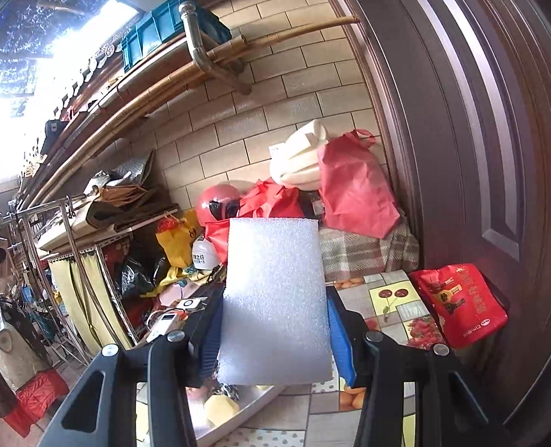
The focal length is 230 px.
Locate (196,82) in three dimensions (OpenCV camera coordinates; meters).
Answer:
(-0.435, -0.777, 1.074)

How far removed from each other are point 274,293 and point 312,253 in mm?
30

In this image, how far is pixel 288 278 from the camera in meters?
0.110

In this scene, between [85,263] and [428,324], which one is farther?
[85,263]

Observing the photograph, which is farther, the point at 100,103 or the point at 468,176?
the point at 100,103

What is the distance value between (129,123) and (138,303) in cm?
103.1

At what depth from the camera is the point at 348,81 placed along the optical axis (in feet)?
3.086

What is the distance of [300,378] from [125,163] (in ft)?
5.351

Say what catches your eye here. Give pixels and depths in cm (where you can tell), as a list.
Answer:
- pink helmet (217, 201): 101.0 cm
- brown door (487, 125)
- white foam block (276, 304): 10.2 cm
- tray (236, 418): 30.0 cm
- fruit-patterned cloth (392, 300): 54.3 cm
- red snack bag (464, 304): 50.6 cm

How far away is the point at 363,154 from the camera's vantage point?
2.735ft

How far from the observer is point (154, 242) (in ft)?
4.266

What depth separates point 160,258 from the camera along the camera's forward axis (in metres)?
1.131

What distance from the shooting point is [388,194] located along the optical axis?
0.700 m

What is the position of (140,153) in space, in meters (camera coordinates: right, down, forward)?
(-0.873, -0.462, 1.297)

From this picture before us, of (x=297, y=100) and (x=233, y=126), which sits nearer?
(x=297, y=100)

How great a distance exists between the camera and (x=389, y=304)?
1.754ft

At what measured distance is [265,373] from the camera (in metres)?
0.086

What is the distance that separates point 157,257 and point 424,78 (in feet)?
4.794
